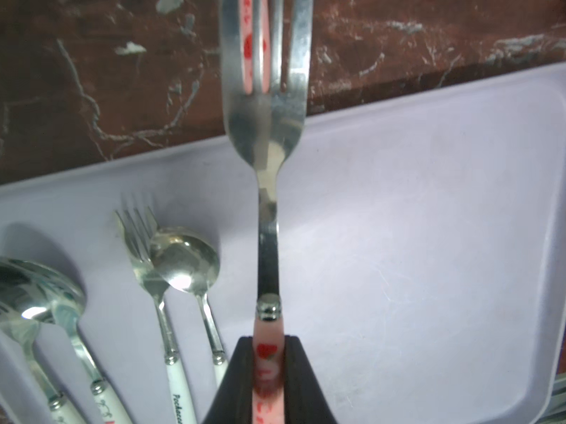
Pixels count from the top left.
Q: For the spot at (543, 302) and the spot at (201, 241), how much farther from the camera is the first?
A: 68 mm
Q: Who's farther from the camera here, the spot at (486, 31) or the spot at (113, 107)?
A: the spot at (486, 31)
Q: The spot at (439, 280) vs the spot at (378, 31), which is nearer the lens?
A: the spot at (378, 31)
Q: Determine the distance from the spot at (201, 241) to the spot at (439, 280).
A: 163 mm
